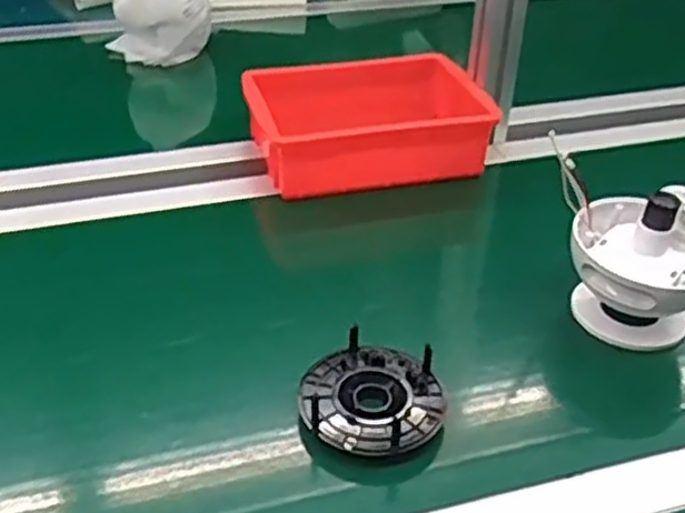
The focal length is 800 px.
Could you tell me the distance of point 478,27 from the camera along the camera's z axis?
820 mm

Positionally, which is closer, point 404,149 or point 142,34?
point 404,149

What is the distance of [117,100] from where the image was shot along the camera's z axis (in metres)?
1.12

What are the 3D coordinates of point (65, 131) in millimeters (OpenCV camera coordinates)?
(-403, -182, 1151)

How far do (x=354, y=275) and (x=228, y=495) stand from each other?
379 mm

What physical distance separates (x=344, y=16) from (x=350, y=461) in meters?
0.92

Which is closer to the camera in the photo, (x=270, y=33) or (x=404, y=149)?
(x=404, y=149)

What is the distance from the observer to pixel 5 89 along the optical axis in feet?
3.68

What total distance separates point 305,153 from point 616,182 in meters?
0.43

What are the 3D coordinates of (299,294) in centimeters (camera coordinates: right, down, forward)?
(-4.4, 3.9, 81.1)

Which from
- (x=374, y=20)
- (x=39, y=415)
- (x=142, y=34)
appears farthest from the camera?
(x=374, y=20)

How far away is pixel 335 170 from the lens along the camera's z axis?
781mm

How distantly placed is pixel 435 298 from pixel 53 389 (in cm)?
48.1

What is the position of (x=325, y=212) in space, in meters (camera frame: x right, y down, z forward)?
(-0.018, -0.045, 0.817)

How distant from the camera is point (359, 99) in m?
0.90

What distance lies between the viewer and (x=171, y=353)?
0.62 metres

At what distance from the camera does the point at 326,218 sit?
32.30 inches

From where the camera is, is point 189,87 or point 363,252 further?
point 189,87

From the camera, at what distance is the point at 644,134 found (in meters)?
1.07

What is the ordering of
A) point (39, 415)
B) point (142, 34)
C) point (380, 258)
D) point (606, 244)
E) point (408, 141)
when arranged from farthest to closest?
point (142, 34)
point (380, 258)
point (408, 141)
point (606, 244)
point (39, 415)

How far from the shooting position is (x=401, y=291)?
3.015ft

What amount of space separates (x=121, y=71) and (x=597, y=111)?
644mm

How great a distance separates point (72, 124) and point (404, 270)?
559 millimetres
